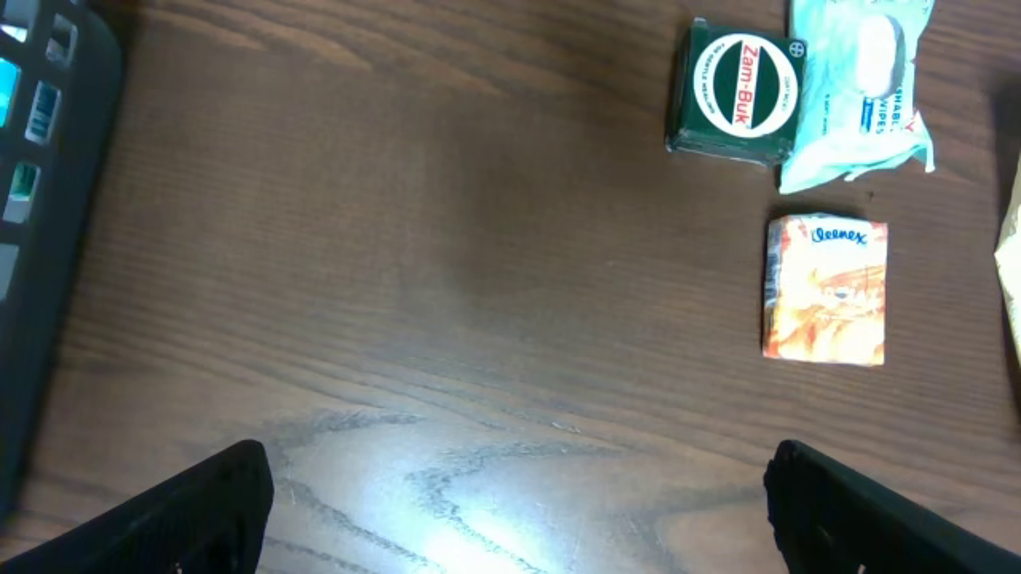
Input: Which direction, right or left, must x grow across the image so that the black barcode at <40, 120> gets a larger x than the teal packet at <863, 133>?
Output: Left.
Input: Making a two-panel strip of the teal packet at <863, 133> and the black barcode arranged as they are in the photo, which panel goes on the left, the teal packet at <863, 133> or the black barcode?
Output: The black barcode.
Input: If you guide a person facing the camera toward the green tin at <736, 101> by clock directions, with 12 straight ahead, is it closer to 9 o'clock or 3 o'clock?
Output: 9 o'clock.
